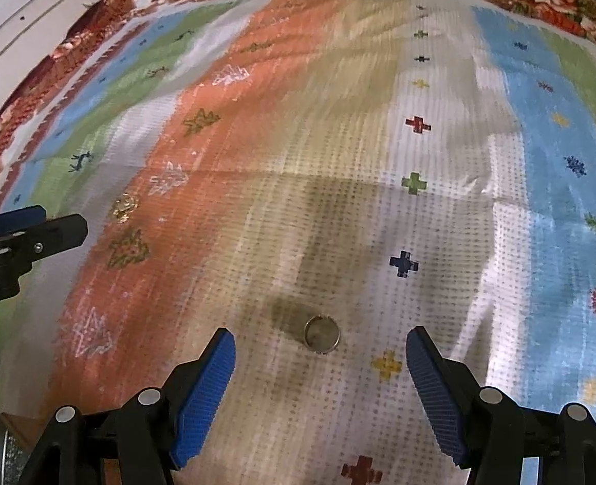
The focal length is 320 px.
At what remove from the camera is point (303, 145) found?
22.5cm

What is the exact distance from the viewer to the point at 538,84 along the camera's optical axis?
22.9 centimetres

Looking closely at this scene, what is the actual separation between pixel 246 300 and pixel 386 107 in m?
0.182

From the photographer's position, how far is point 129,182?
250 millimetres

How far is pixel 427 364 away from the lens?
0.093 m

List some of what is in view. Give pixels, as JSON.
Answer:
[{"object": "silvery lid", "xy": [5, 456]}, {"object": "silver ring", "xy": [321, 334]}]

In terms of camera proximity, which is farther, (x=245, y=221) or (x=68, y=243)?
(x=245, y=221)

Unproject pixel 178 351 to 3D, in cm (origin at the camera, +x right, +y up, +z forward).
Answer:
(-7.2, -6.3, 17.0)

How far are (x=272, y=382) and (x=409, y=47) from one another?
0.336 m

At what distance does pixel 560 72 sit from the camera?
0.795ft

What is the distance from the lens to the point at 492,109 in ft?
0.696

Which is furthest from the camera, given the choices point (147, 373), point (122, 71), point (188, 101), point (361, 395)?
point (122, 71)

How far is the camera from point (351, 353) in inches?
6.05

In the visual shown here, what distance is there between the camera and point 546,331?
5.27 inches

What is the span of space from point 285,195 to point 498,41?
1.143 ft

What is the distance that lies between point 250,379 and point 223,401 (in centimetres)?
2.1

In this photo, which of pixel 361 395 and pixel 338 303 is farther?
pixel 338 303

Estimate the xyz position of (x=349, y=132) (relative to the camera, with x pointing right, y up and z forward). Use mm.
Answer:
(37, 82, 223)
